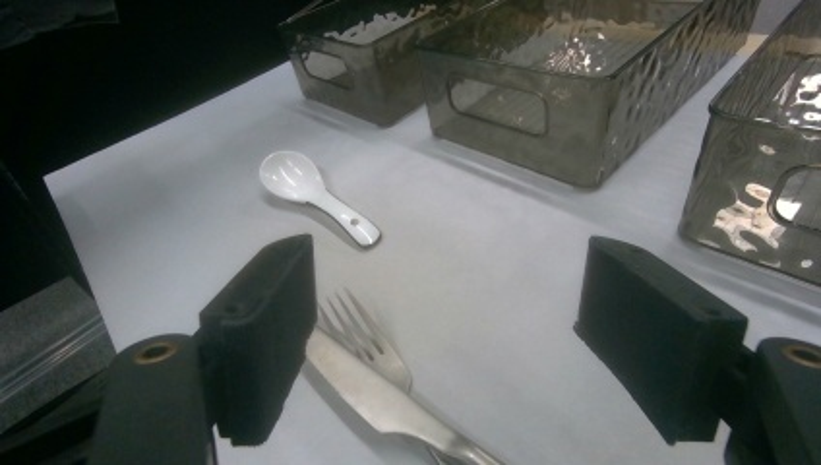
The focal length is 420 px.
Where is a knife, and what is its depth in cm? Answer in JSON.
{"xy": [386, 407], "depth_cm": 18.1}
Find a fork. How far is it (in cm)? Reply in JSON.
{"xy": [357, 334], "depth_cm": 22.7}
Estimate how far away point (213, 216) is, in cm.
33.8
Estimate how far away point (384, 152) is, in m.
0.357
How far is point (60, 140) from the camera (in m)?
0.990
